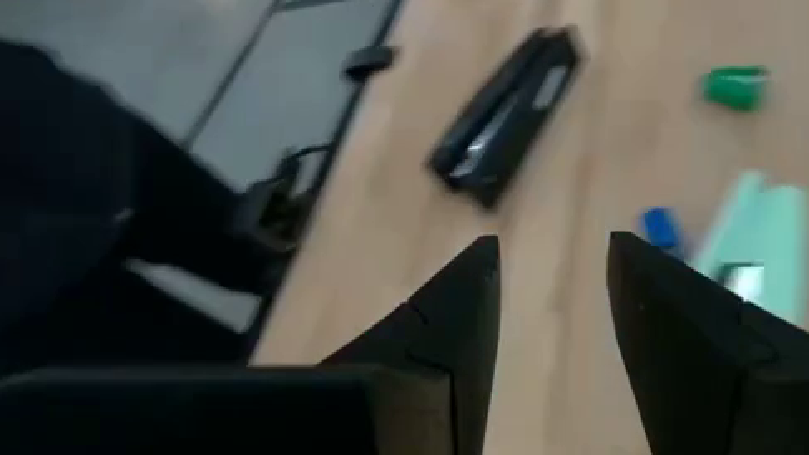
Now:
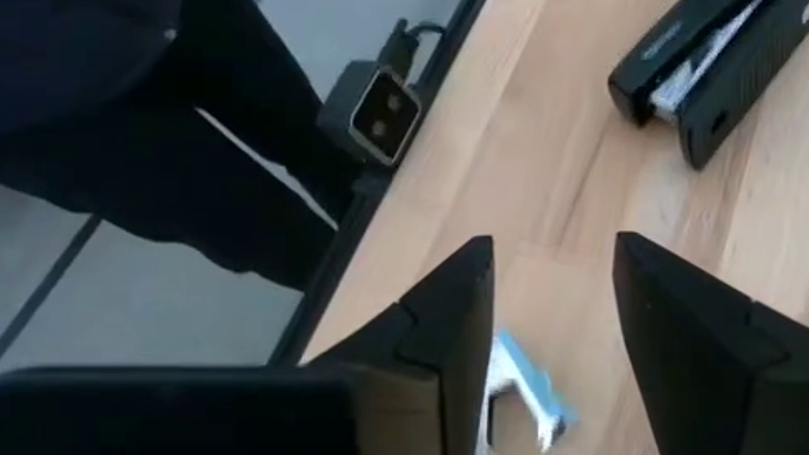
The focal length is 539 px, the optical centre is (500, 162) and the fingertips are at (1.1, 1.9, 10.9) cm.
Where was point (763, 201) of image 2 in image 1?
[529, 225]
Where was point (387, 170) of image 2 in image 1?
[284, 256]
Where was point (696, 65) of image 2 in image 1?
[479, 148]
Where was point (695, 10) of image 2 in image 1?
[473, 113]
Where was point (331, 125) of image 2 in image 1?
[241, 231]
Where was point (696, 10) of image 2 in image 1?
[473, 112]
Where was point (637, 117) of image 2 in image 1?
[450, 186]
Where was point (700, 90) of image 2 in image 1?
[483, 163]
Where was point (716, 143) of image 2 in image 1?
[496, 195]
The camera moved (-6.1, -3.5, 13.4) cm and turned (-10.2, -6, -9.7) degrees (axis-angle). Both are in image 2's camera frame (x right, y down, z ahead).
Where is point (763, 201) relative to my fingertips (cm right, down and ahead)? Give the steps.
In image 1: (529, 225)
Lens distortion: small
Without the rotation = (529, 225) rotated by (10.2, 6, 9.7) degrees = (583, 138)
Parallax in x = 583 − 763 = -180 px
Pixels from centre = 583 − 500 = 83 px
Depth = (focal length × move right − pixels from centre × move ahead) / parallax = (539 × (-6.1) − 83 × 13.4) / (-180) = (-3287.9 − 1112.2) / (-180) = -4400.1 / (-180) = 24.4 cm
Right of the camera = (x − centre x) × depth / focal length = (763 − 500) × 24.4 / 539 = 11.9 cm
Down from the camera = (y − centre y) × depth / focal length = (201 − 162) × 24.4 / 539 = 1.8 cm
From the fingertips = (right, down, depth) − fingertips = (11.9, 1.8, 24.4) − (1.1, 1.9, 10.9) = (10.8, -0.1, 13.5) cm
Between the fingers? no
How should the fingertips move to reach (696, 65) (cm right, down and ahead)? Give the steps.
In image 1: (479, 148)
Lens distortion: small
Without the rotation = (479, 148) rotated by (10.2, 6, 9.7) degrees = (547, 52)
Parallax in x = 547 − 696 = -149 px
Pixels from centre = 547 − 500 = 47 px
Depth = (focal length × move right − pixels from centre × move ahead) / parallax = (539 × (-6.1) − 47 × 13.4) / (-149) = (-3287.9 − 629.8) / (-149) = -3917.7 / (-149) = 26.3 cm
Right of the camera = (x − centre x) × depth / focal length = (696 − 500) × 26.3 / 539 = 9.6 cm
Down from the camera = (y − centre y) × depth / focal length = (65 − 162) × 26.3 / 539 = -4.7 cm
From the fingertips = (right, down, depth) − fingertips = (9.6, -4.7, 26.3) − (1.1, 1.9, 10.9) = (8.5, -6.6, 15.4) cm
Between the fingers? no
